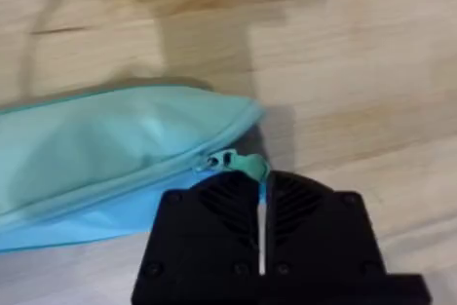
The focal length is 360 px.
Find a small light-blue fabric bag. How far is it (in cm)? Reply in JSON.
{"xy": [62, 168], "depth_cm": 19.3}
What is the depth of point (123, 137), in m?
0.211
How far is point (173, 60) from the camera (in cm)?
24.3
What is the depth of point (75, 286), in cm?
26.8
